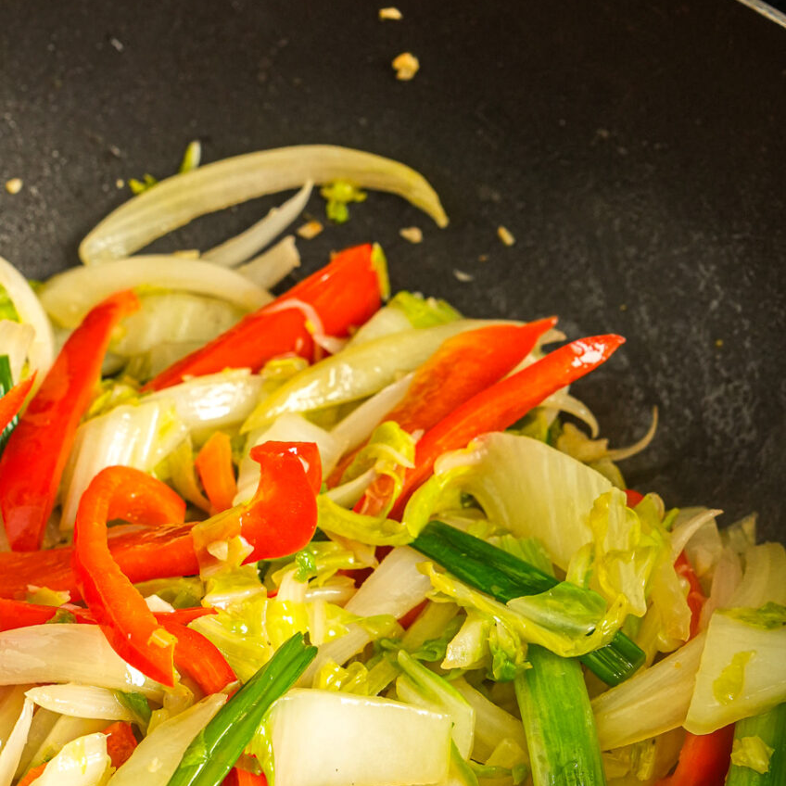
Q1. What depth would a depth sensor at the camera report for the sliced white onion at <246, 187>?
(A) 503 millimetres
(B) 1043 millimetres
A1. A

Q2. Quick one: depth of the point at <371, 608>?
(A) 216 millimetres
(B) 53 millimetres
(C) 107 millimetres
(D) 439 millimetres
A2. D

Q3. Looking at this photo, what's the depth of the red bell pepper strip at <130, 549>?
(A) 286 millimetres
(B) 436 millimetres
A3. B

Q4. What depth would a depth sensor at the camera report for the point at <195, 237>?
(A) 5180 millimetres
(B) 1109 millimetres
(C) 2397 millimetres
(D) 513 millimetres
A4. D

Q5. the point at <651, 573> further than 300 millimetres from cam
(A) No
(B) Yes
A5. B

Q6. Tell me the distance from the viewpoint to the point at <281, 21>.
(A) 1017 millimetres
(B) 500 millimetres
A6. B

